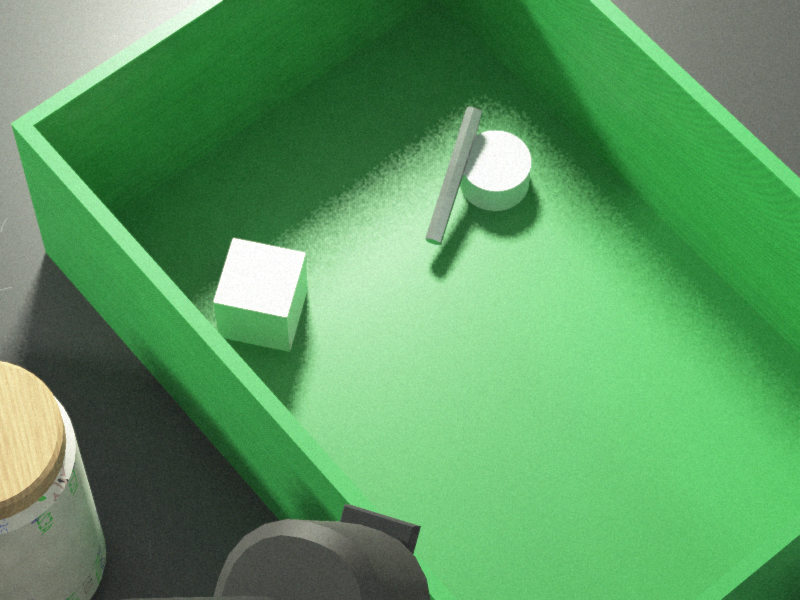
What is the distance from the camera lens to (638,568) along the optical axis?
1.09 meters

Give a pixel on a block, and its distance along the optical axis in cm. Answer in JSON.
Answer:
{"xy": [261, 294], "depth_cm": 112.4}

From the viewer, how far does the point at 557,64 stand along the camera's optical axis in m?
1.18

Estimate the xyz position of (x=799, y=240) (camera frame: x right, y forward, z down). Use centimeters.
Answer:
(18.6, 108.1, -2.8)

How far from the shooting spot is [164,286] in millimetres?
1034

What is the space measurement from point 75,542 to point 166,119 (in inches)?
9.23

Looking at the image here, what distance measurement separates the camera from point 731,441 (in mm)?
1127

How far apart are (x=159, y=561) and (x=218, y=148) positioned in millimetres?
230

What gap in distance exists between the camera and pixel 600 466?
44.11 inches

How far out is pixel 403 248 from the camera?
1.18 meters

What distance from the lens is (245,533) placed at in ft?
3.63

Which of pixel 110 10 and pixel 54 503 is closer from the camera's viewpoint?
pixel 54 503

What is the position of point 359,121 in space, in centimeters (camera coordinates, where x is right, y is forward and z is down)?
(-2.1, 121.4, -9.3)

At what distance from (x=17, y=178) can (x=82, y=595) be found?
24.3 centimetres

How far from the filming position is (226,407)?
3.483 feet

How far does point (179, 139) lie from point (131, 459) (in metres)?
0.17

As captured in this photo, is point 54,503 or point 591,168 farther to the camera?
point 591,168
